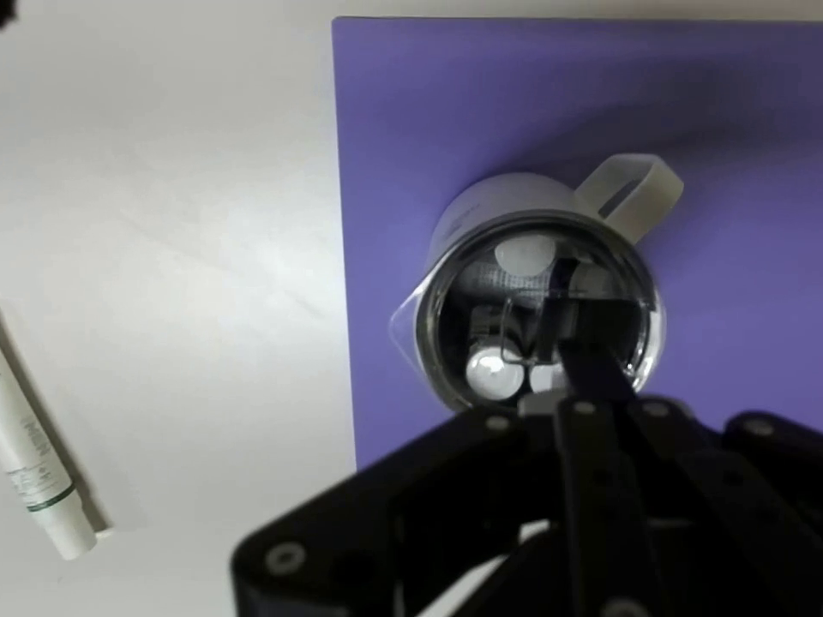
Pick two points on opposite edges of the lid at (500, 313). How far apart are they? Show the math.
Real size: about 8.9 cm
Opposite edges: (390, 333), (654, 286)
Size in the image = sqrt((654 - 390)^2 + (333 - 286)^2) = 268 px
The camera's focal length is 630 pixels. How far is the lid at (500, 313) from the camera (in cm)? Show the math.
Distance from the camera = focal length * real size / size in the image = 630 * 8.9 / 268 = 20.9 cm
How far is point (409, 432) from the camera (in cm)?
33.8
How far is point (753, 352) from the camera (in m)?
0.325
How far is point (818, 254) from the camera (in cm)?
30.7
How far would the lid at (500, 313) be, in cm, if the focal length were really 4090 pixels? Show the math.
Distance from the camera = focal length * real size / size in the image = 4090 * 8.9 / 268 = 135.8 cm
